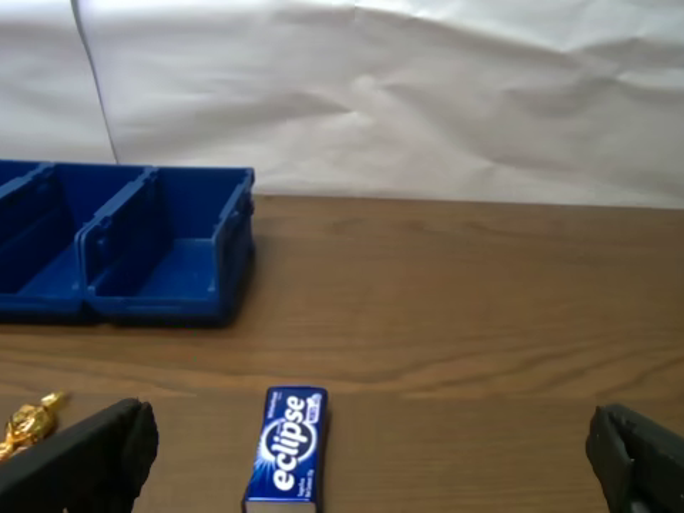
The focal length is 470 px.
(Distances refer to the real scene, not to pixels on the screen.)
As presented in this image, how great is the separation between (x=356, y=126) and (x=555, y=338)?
0.332m

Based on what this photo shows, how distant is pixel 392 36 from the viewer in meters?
0.507

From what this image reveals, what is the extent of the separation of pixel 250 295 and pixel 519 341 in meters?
0.235

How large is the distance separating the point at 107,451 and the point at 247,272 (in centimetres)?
37.5

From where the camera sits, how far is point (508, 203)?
61.4cm

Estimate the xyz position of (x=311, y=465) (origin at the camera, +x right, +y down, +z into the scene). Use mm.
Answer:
(-16, 111, 247)

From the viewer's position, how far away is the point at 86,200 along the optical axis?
0.483 m

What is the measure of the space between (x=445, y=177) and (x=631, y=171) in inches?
9.76

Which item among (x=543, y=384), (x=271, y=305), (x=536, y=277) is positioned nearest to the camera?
(x=543, y=384)

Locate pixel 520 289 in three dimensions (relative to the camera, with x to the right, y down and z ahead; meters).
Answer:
(0.172, 0.032, 0.438)

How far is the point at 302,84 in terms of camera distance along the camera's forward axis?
538 mm

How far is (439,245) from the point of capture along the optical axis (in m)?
0.511

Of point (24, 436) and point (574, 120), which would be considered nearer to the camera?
point (24, 436)

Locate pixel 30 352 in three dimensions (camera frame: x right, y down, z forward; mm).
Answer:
(-228, 71, 357)

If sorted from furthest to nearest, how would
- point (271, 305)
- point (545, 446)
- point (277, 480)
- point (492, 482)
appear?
point (271, 305) > point (545, 446) > point (492, 482) > point (277, 480)

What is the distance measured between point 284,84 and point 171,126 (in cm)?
14.5

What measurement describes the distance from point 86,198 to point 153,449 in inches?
17.66

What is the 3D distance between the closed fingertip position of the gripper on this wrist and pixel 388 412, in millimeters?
223

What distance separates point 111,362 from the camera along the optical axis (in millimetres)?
349

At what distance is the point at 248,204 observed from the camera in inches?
17.30

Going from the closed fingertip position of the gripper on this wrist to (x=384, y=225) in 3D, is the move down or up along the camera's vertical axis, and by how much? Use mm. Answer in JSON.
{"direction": "up", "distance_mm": 68}

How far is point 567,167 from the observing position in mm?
584

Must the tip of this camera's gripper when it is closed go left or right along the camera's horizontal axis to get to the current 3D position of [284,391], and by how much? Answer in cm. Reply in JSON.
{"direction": "left", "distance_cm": 4.3}

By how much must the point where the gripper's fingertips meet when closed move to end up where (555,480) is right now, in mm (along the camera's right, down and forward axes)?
(118, 101, 165)

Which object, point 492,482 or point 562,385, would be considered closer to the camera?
point 492,482

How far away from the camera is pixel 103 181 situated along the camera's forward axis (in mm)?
475

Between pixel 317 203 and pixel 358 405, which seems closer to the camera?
pixel 358 405
